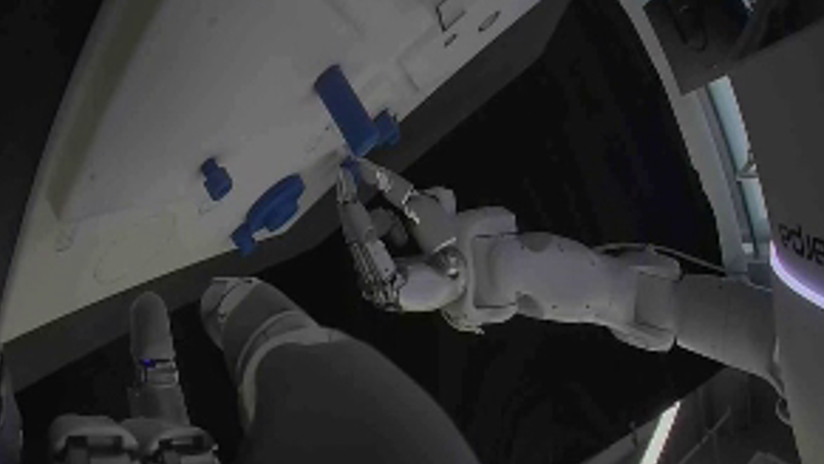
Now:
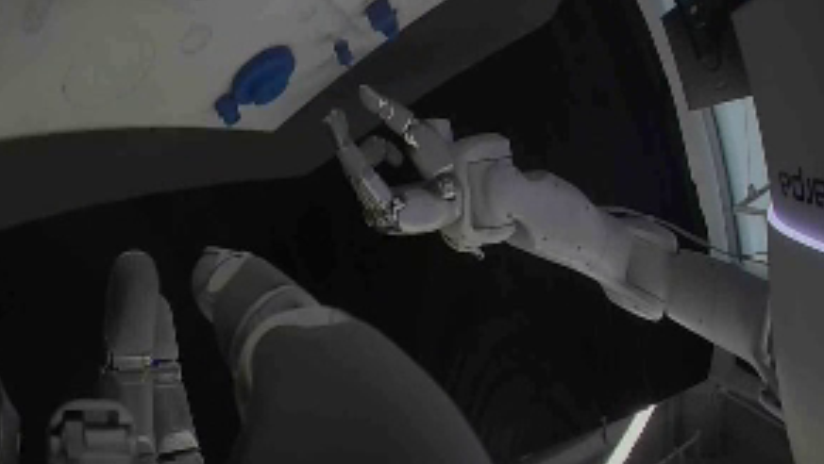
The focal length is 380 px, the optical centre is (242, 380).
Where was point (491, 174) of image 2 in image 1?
[495, 251]
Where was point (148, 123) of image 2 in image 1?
[171, 269]
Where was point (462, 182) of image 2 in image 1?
[466, 258]
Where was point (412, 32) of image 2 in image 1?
[408, 120]
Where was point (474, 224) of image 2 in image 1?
[476, 303]
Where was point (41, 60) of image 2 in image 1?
[72, 264]
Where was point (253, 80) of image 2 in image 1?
[267, 213]
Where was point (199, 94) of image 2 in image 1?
[216, 234]
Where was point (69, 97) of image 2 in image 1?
[99, 279]
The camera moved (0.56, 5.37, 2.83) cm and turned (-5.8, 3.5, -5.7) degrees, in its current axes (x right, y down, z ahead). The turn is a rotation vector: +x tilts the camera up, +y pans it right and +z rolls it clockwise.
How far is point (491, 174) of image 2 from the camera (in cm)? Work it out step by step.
Match in image 1: (495, 251)
Lens distortion: too large to triangulate
Depth by eye ~ 33.4 cm
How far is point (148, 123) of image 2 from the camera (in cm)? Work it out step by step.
Match in image 1: (171, 269)
Lens distortion: too large to triangulate
Depth by eye ~ 28.1 cm
